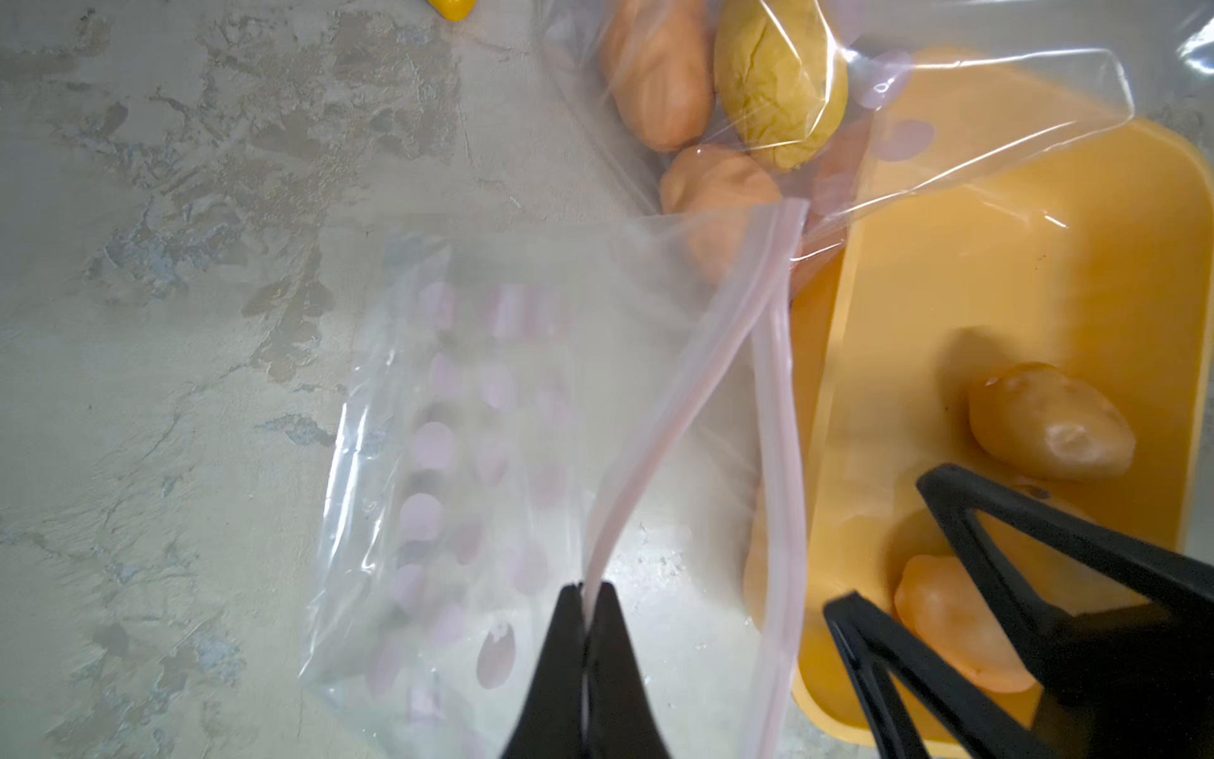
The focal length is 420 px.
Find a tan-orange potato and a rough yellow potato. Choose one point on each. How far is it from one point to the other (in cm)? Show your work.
Tan-orange potato: at (655, 64), depth ≈ 22.6 cm
Rough yellow potato: at (781, 85), depth ≈ 20.6 cm
Gap across the image ≈ 6.3 cm
Depth gap = 22.6 - 20.6 = 2.0 cm
Straight-line distance = √(gap across the image² + depth gap²) = √(6.3² + 2.0²) = 6.6 cm
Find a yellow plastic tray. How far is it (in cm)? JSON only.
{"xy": [1051, 262], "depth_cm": 32.7}
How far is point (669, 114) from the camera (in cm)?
23.5
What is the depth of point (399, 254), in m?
0.26
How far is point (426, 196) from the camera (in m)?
0.26
